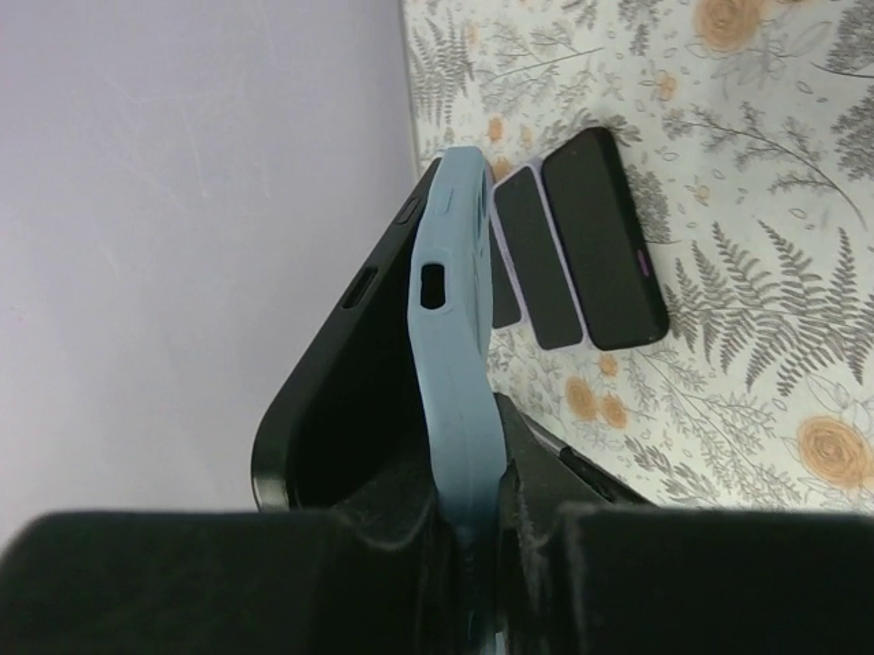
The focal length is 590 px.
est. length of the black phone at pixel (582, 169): 14.9 centimeters
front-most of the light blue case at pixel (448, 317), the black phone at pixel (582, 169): the light blue case
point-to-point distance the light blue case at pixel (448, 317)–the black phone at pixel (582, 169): 31.8 centimeters
